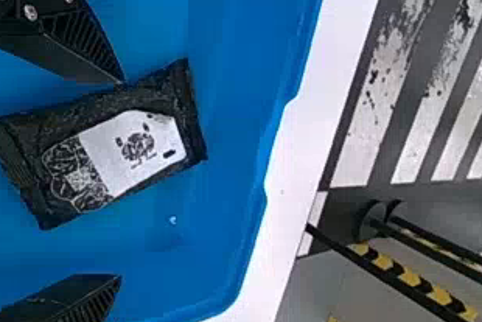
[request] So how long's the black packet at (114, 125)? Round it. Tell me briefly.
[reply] Measured end to end, the black packet at (114, 125) is approximately 13cm.
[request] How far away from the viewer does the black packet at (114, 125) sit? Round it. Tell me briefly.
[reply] From where the picture was taken, the black packet at (114, 125) is about 22cm away.
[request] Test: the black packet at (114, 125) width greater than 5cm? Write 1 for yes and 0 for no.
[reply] 1
